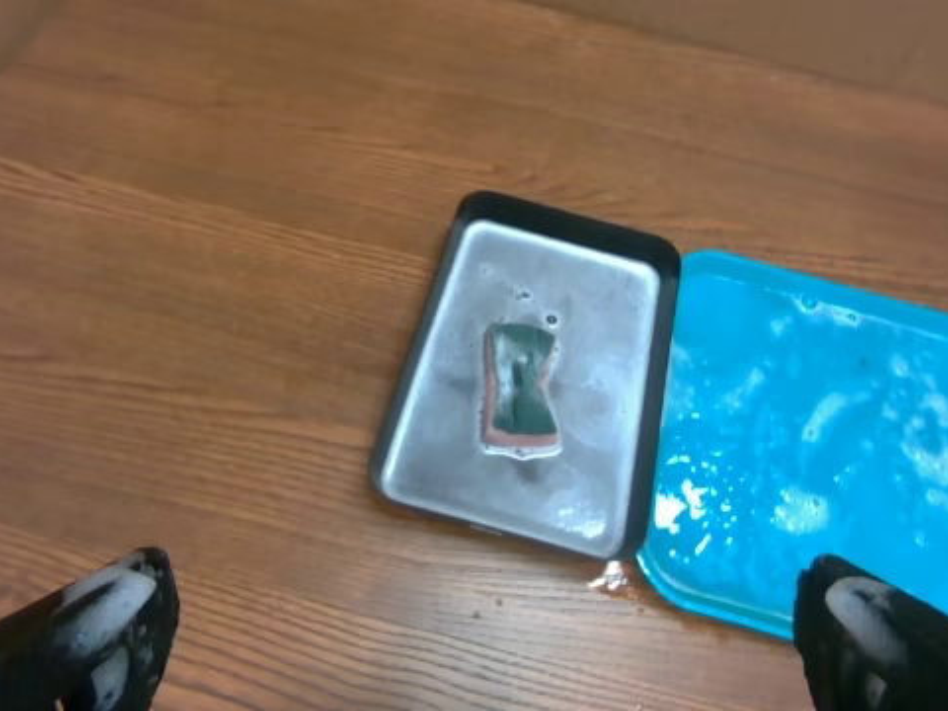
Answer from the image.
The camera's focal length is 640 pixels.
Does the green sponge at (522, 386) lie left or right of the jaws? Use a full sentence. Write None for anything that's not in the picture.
The lateral correction needed for the green sponge at (522, 386) is to the right.
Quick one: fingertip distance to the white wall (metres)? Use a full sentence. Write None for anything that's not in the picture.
None
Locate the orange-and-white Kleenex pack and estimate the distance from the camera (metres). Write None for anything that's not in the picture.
None
